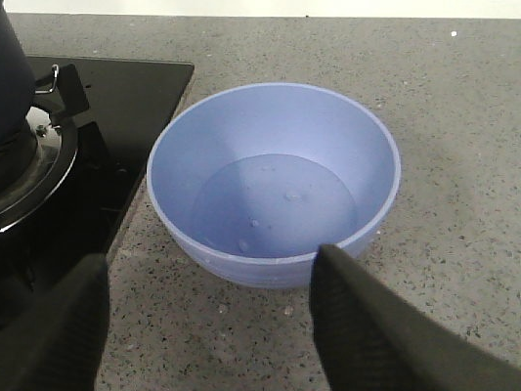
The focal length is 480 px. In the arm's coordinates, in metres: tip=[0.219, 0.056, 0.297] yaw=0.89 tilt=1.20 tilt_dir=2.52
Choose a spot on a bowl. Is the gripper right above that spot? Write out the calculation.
Bowl: pixel (270, 171)
Going straight down, the gripper lands: below the image
Gap right in the image ≈ 0.024 m
Gap up in the image ≈ 0.185 m
Image right, in the arm's axes = (cos(yaw), sin(yaw)) = (cos(0.89), sin(0.89)) = (0.629, 0.777)
Image up, in the arm's axes = (-sin(yaw), cos(yaw)) = (-0.777, 0.629)
Move = gap right * image right + gap up * image up = 0.024 * (0.629, 0.777) + 0.185 * (-0.777, 0.629) = (-0.129, 0.135) m
Goal = tip + move = (0.219, 0.056) + (-0.129, 0.135) = (0.090, 0.191) m
Length of the move = sqrt((-0.129)^2 + 0.135^2) = 0.187 m
Lined up (within 0.02 m)? 0.187 >= 0.02, so no
